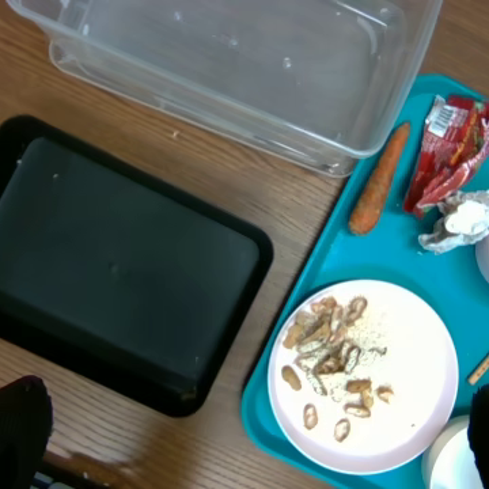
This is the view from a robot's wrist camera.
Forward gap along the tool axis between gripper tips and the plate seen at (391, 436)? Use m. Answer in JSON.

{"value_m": 0.238}

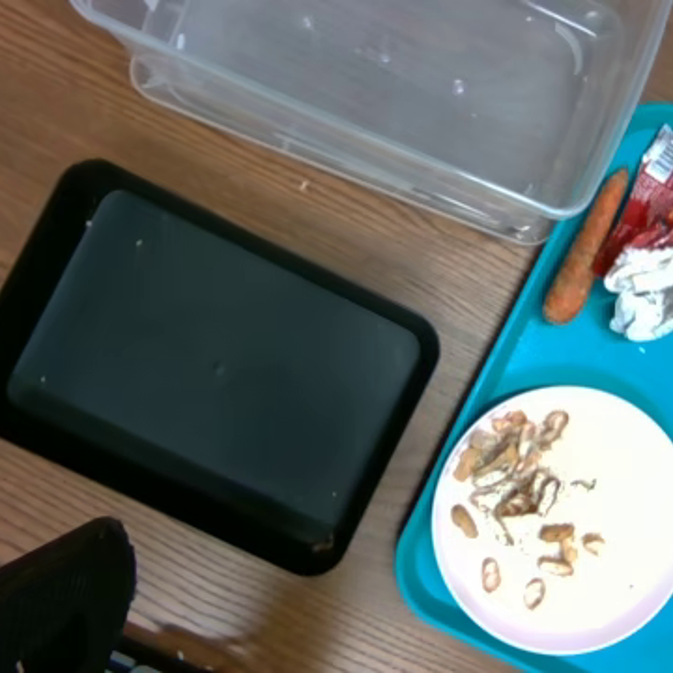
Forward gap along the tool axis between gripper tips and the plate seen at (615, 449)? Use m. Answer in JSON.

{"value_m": 0.284}

